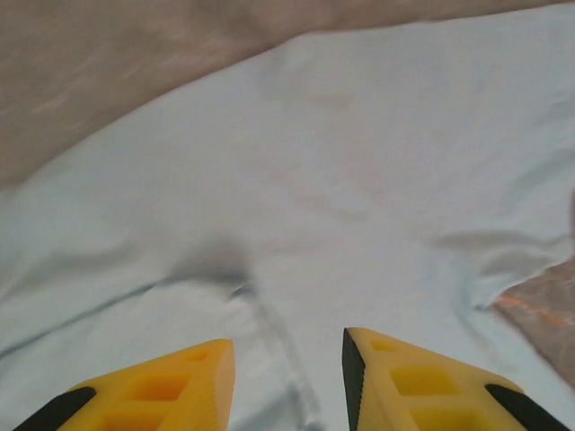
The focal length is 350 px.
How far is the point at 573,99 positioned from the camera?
236mm

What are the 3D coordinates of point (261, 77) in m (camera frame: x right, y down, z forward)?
(-0.012, -0.078, 0.198)

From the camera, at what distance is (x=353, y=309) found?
9.41 inches

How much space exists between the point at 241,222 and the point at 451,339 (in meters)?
0.180

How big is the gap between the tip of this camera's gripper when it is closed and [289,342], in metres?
0.150

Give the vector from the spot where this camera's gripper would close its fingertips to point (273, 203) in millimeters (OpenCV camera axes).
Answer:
(-7, -43, 120)

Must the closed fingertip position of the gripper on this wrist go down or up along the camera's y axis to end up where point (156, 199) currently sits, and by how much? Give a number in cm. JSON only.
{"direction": "up", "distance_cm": 4.4}

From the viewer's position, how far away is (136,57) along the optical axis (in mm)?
184

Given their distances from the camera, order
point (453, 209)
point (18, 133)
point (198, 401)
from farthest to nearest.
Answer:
point (453, 209), point (18, 133), point (198, 401)

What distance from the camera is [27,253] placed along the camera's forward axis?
19.4 centimetres

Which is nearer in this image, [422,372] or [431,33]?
[422,372]

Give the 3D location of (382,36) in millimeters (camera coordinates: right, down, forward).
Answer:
(58, -105, 205)

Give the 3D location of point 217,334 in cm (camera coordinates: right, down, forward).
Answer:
(-4.2, 7.5, 22.5)

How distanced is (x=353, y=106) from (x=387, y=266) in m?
0.106

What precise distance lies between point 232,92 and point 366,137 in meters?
0.084

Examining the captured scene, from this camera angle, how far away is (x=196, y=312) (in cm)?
21.9

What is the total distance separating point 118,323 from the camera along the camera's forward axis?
0.212 meters

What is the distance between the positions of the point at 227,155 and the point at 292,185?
0.042m

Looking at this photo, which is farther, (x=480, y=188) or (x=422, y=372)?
(x=480, y=188)

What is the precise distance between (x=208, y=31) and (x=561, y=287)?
1.007ft

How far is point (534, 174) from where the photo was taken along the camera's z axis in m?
0.243

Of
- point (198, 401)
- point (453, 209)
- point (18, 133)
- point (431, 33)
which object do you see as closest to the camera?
point (198, 401)

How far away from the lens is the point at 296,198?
21.6 cm

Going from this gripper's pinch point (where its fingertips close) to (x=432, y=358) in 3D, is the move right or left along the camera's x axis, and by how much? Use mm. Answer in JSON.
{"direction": "right", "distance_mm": 30}

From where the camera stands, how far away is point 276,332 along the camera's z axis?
0.232m

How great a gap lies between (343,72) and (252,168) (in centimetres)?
7.7

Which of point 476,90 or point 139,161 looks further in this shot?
point 476,90
